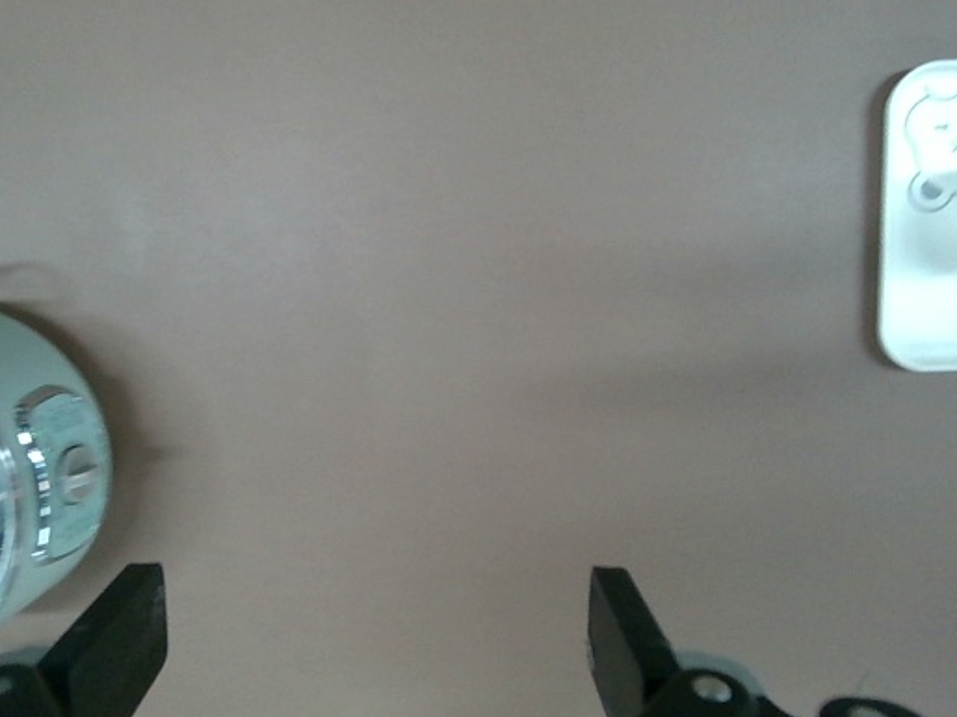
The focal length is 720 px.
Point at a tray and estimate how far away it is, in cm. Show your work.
Pixel: (939, 325)
Opposite edges: (943, 60), (943, 370)
Apparent size = 370 - 60 = 310 px
Physical size ≈ 22.4 cm
Distance = focal length · physical size / apparent size = 720 · 22.4 / 310 = 52.0 cm
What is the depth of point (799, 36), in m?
0.518
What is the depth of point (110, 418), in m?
0.586
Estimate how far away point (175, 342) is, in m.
0.575
